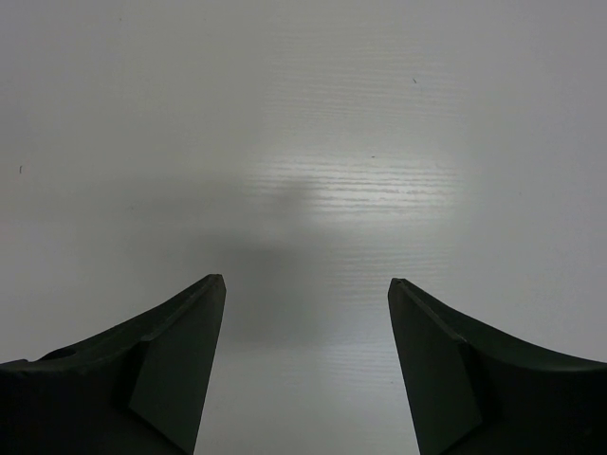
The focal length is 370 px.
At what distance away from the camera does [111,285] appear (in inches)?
10.81

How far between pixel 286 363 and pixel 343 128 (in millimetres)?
182

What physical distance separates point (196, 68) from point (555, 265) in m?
0.308

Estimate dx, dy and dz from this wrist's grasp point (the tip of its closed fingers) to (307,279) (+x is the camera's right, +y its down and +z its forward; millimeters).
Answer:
(1, 14, 131)

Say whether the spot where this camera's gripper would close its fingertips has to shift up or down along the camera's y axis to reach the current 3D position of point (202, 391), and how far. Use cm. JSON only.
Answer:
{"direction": "down", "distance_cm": 3.1}

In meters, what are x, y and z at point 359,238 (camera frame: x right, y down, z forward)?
(0.037, 0.005, 0.279)

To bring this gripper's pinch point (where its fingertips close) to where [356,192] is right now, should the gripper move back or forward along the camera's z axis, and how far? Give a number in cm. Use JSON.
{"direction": "forward", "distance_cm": 12.7}

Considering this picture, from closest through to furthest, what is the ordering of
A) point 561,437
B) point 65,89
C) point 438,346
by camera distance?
point 561,437, point 438,346, point 65,89

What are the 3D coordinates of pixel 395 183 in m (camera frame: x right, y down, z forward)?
(0.063, -0.036, 0.277)

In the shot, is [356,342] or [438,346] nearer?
[438,346]

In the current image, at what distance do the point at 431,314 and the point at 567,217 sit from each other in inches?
9.83

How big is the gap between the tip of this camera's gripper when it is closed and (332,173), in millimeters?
142

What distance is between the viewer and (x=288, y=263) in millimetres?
279

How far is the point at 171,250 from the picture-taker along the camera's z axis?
274 mm

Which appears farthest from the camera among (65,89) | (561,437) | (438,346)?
(65,89)

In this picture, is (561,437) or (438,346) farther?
(438,346)

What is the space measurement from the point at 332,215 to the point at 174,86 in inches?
5.75

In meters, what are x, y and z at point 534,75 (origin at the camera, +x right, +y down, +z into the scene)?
(0.167, -0.117, 0.274)

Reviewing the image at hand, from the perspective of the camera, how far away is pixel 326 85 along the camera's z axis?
0.269m

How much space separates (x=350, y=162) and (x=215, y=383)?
19.6cm

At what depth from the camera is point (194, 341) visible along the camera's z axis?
4.40 inches

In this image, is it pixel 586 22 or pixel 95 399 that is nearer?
pixel 95 399

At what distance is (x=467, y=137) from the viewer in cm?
27.6

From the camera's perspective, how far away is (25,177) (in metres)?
0.266

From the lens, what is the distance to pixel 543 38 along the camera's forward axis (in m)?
0.272

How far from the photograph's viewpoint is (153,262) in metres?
0.274

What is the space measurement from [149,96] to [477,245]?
0.872 feet
